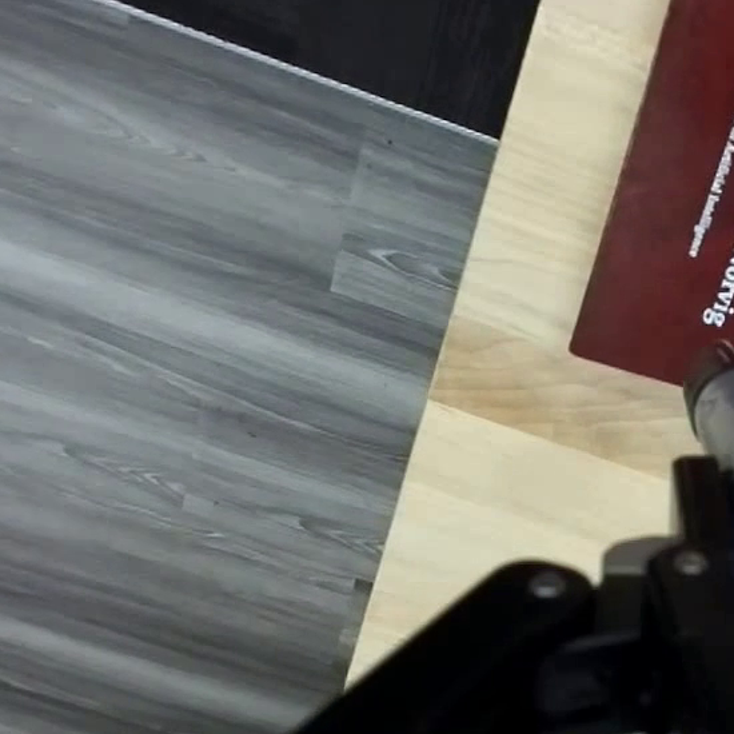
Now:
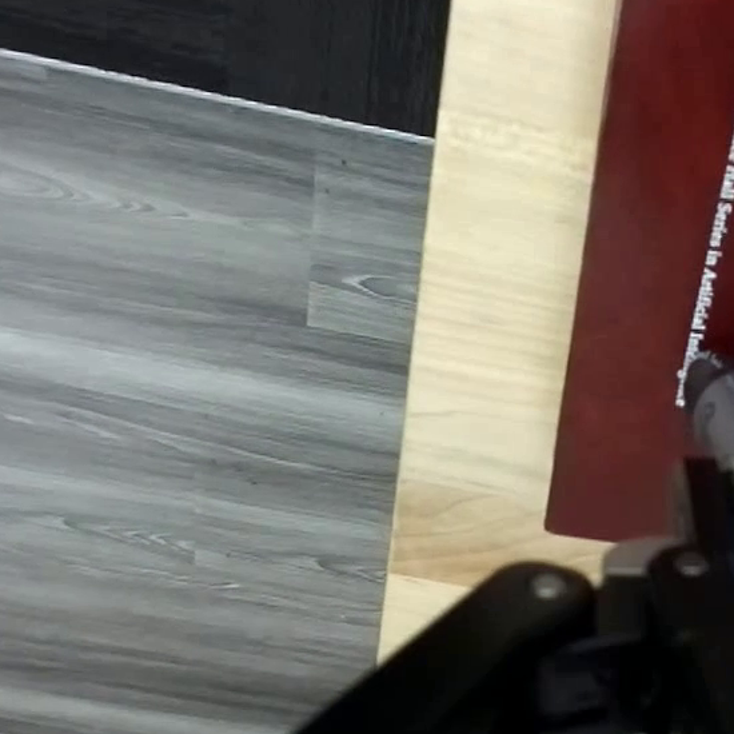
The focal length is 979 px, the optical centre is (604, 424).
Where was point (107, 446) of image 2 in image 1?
[119, 380]
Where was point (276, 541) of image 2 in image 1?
[265, 495]
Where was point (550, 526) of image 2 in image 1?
[575, 347]
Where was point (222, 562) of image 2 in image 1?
[209, 509]
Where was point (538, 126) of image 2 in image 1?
[613, 27]
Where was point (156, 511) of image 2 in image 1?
[155, 451]
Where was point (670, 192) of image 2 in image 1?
[710, 77]
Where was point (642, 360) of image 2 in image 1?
[670, 212]
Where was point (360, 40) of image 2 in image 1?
[424, 33]
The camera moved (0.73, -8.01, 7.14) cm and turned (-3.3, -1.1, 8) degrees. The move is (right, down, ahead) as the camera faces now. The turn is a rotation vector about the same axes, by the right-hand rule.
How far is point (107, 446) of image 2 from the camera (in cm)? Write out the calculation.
Match in image 1: (119, 380)
Lens distortion: small
Corrected for the turn = (119, 380) rotated by (3.3, 1.1, -8) degrees = (136, 390)
Disparity in y = 390 - 446 = -56 px
Pixels from centre = 390 - 424 = -34 px
Depth = (focal length × move down - pixels from centre × move ahead) / disparity = (979 × (-8.01) - (-34) × 7.14) / (-56) = (-7841.79 - (-242.76)) / (-56) = -7599.03 / (-56) = 135.7 cm
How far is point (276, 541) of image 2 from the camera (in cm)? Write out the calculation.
Match in image 1: (265, 495)
Lens distortion: small
Corrected for the turn = (265, 495) rotated by (3.3, 1.1, -8) degrees = (296, 483)
Disparity in y = 483 - 541 = -58 px
Pixels from centre = 483 - 424 = 59 px
Depth = (focal length × move down - pixels from centre × move ahead) / disparity = (979 × (-8.01) - 59 × 7.14) / (-58) = (-7841.79 - 421.26) / (-58) = -8263.05 / (-58) = 142.5 cm
